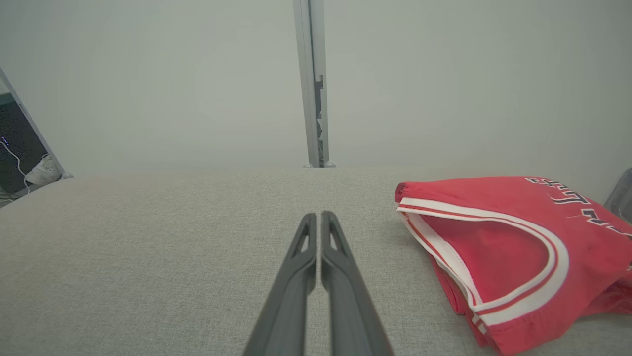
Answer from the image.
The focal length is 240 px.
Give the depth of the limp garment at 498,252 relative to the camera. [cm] Approx. 20.7 cm.
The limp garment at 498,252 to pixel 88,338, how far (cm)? Approx. 38.4 cm.
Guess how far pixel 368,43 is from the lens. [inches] Approx. 24.5 in.
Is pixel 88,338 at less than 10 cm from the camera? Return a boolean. False
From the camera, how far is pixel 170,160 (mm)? Approx. 848 mm.
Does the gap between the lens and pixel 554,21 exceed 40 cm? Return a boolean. True
